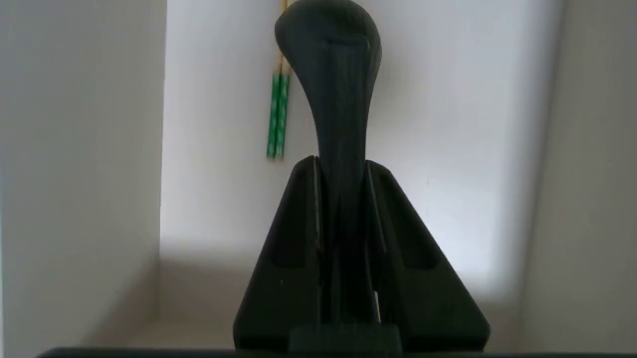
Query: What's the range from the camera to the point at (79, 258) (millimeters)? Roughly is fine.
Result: I'd estimate 223 mm.
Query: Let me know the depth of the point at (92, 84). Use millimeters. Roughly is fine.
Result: Maybe 217 mm.
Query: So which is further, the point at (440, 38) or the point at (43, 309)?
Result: Farther: the point at (440, 38)
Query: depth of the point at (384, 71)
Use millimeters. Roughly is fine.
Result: Around 270 mm.
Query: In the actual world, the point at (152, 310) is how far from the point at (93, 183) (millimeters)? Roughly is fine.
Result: Close to 150 mm.
